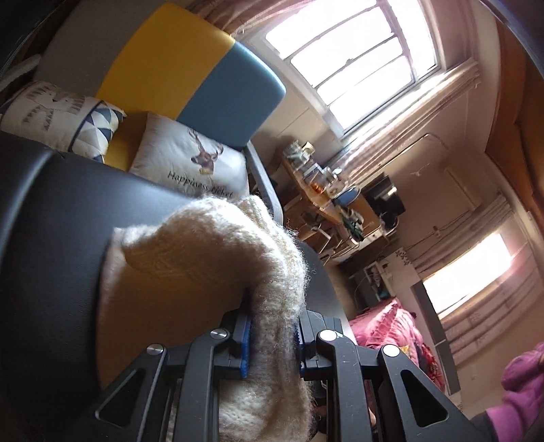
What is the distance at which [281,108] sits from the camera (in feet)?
3.725

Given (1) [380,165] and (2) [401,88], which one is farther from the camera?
(1) [380,165]

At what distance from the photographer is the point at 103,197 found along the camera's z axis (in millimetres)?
260

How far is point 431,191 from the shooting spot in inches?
90.01

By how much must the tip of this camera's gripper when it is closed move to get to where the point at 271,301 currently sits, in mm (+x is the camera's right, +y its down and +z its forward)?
(1, -6, -38)

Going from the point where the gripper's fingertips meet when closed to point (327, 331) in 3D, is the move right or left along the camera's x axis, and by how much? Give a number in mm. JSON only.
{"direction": "right", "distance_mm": 23}

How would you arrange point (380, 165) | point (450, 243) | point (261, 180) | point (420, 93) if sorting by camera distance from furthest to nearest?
point (450, 243)
point (380, 165)
point (420, 93)
point (261, 180)

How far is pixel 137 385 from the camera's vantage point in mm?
48

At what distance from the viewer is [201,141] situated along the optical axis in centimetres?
72.0

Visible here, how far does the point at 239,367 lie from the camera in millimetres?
64

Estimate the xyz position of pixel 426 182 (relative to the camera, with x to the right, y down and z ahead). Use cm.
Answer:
(224.4, -81.1, 234.1)

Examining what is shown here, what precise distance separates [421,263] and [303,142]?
2.270m

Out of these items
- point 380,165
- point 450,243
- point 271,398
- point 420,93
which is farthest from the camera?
point 450,243

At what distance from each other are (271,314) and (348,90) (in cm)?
165.4

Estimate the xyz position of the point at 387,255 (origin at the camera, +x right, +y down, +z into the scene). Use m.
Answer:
(1.629, 0.247, 2.606)

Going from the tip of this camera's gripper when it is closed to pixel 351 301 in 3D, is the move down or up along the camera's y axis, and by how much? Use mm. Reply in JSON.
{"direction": "down", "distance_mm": 720}

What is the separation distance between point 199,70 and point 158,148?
0.368 metres

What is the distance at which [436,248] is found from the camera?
2195 millimetres

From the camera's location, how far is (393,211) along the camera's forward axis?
7.618ft

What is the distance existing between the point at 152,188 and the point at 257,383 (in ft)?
1.322

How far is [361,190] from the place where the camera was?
2.209 meters

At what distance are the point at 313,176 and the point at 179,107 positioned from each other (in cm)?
87.5

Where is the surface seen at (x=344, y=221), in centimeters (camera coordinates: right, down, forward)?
(62.1, -14.0, 169.1)

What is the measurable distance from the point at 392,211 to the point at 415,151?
2.738ft

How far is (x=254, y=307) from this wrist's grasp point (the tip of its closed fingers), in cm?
3.9

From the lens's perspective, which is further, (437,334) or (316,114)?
(437,334)
